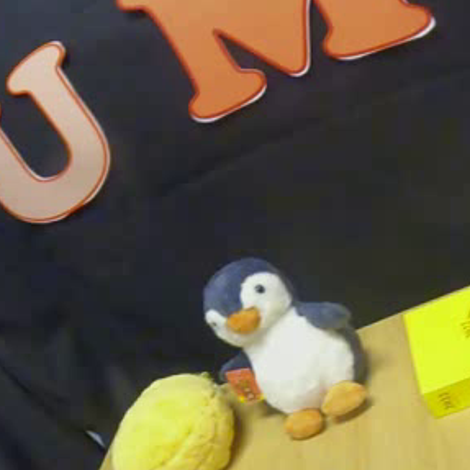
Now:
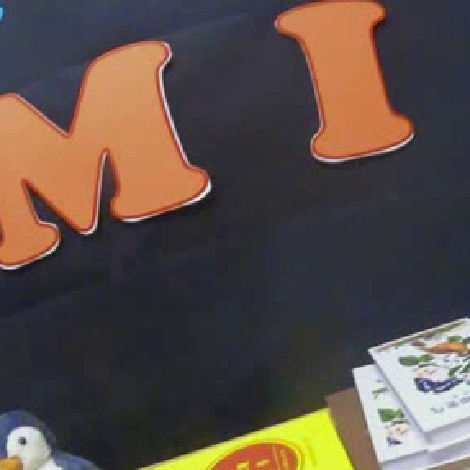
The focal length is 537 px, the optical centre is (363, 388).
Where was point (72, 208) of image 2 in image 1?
[279, 52]
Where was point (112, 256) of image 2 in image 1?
[325, 99]
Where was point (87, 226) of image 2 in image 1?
[298, 68]
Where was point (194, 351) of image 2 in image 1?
[432, 195]
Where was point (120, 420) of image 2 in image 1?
[346, 272]
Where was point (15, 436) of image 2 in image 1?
[250, 284]
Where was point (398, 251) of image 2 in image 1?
out of view
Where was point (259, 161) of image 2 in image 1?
out of view
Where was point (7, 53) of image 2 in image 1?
out of view
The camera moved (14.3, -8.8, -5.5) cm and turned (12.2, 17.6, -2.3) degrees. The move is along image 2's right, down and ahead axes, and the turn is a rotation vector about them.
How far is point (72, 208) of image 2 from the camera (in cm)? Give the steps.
Same point in image 1: (279, 52)
Lens distortion: too large to triangulate
Depth ≈ 65.9 cm
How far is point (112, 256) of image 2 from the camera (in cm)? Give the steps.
Same point in image 1: (325, 99)
Lens distortion: too large to triangulate
Depth ≈ 71.2 cm
